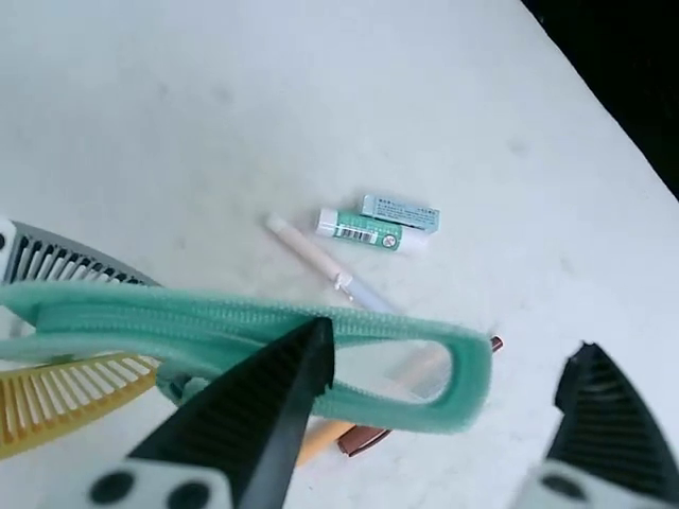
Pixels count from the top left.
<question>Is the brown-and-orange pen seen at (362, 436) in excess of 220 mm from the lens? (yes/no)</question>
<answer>yes</answer>
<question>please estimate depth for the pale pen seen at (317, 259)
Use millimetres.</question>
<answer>about 321 mm</answer>
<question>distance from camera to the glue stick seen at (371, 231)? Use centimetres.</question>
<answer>about 32 cm</answer>
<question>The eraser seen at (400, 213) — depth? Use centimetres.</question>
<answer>about 32 cm</answer>
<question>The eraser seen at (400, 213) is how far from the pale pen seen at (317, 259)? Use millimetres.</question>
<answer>about 64 mm</answer>
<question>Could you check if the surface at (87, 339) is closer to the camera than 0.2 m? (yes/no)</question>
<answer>yes</answer>
